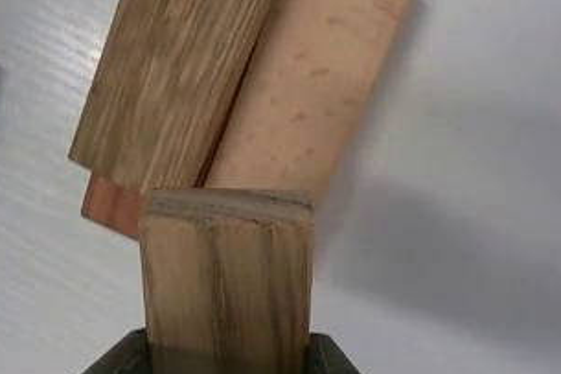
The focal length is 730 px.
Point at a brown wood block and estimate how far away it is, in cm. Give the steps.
Pixel: (227, 253)
Opposite edges: (147, 331), (307, 336)
Size in pixels = √((307 - 147)² + (336 - 331)²) = 160 px
True size ≈ 2.9 cm
Depth = focal length × true size / size in pixels = 730 × 2.9 / 160 = 13.2 cm
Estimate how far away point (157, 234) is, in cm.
12.3
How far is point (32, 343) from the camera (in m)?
0.239
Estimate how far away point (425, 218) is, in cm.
19.5
